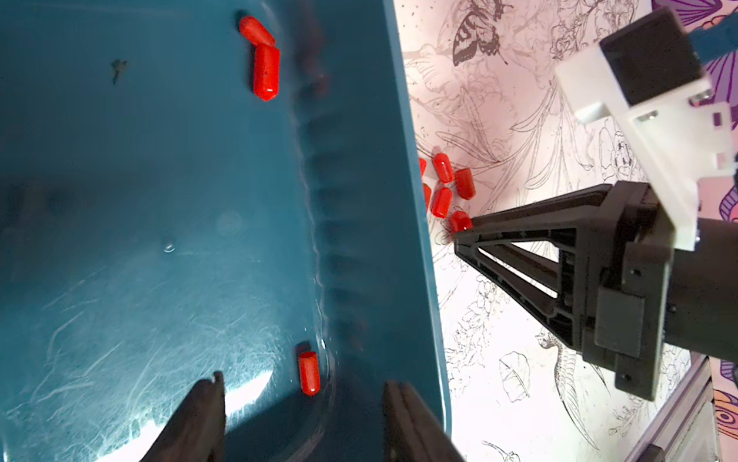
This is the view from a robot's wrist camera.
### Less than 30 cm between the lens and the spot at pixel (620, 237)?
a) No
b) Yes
b

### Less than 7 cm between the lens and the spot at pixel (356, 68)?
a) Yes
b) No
b

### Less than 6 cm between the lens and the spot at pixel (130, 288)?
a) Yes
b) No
b

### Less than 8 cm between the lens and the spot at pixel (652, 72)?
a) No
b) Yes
a

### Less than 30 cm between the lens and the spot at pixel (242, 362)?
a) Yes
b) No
a

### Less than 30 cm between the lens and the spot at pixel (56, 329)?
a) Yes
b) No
a

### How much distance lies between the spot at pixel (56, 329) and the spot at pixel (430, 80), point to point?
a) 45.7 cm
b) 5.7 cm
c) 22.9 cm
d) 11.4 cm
c

